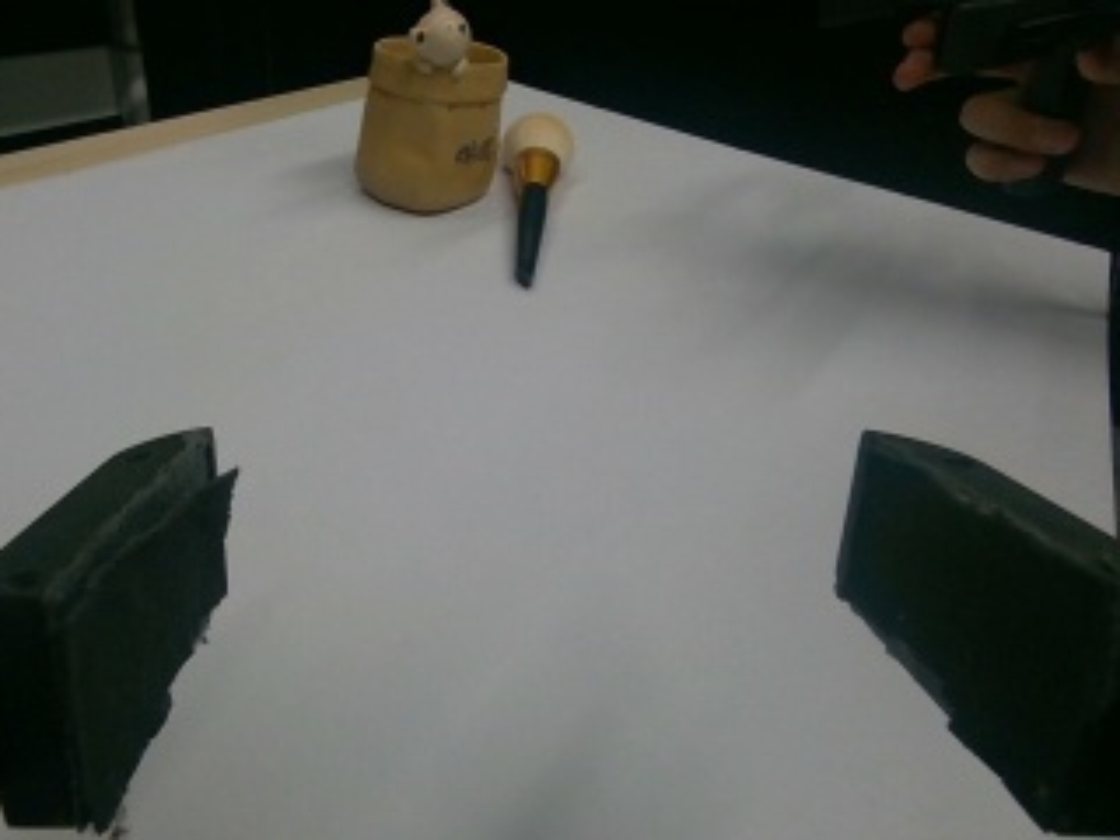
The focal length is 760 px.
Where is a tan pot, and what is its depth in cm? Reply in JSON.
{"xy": [432, 113], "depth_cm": 39.0}
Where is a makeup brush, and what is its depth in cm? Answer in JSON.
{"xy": [540, 141], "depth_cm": 45.2}
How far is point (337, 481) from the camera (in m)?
0.25
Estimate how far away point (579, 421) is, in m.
0.29
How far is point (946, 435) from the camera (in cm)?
31.6
